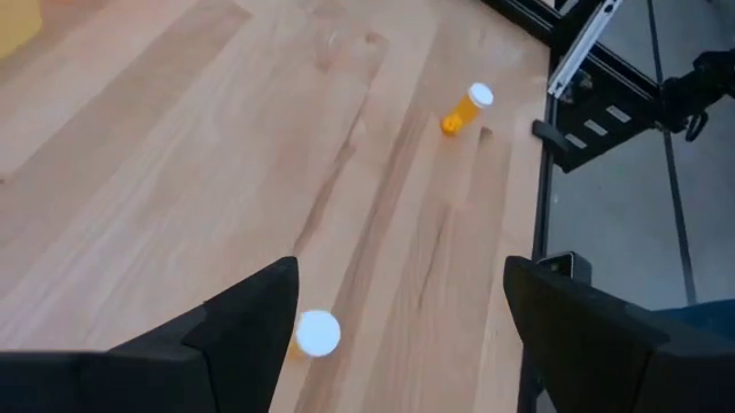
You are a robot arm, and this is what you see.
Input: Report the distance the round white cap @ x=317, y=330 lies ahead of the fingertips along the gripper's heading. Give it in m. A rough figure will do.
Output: I'd say 0.08 metres.
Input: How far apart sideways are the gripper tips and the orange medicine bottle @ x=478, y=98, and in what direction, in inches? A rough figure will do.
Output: I'd say 4 inches to the right.
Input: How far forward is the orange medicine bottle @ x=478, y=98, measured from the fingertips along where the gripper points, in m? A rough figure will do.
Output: 0.29 metres more.
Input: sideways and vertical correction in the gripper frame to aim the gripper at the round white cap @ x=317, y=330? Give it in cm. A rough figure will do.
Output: You'd move 4 centimetres to the left and 9 centimetres down.
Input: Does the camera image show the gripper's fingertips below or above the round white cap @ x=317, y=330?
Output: The gripper's fingertips appear above the round white cap @ x=317, y=330 in the camera image.
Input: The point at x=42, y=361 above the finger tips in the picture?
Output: No.
